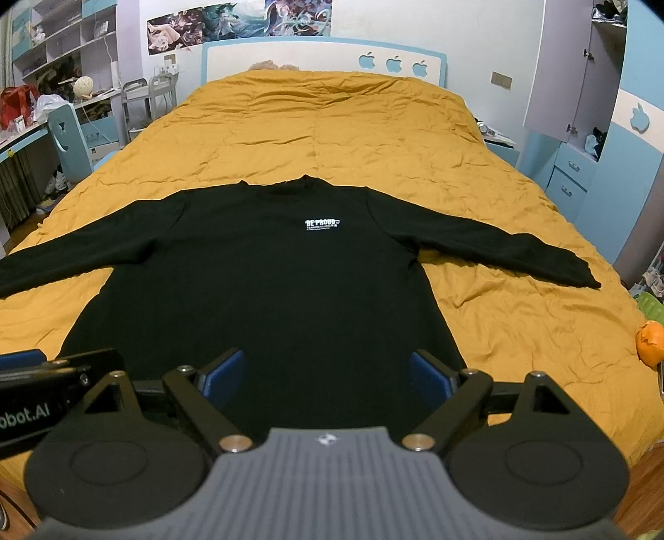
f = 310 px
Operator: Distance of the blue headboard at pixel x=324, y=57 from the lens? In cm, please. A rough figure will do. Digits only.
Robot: 163
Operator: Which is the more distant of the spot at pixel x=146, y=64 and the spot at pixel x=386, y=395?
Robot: spot at pixel x=146, y=64
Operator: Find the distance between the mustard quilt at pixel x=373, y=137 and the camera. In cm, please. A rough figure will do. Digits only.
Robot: 115
